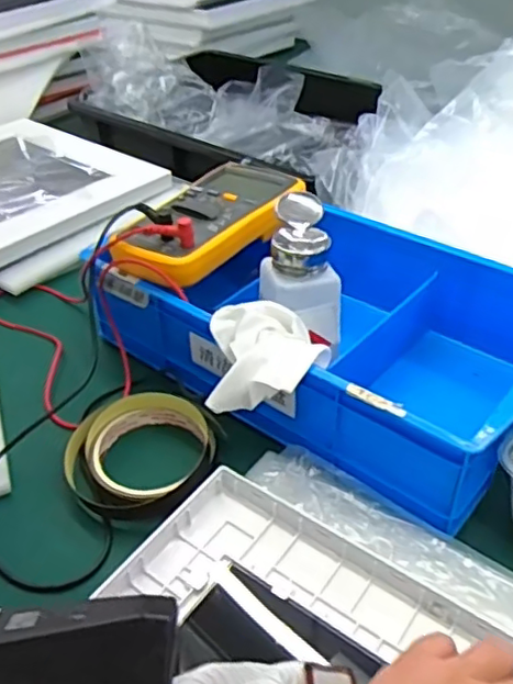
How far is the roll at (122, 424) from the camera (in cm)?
47.5
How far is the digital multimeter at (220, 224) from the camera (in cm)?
55.9
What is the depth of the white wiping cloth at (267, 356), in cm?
44.7
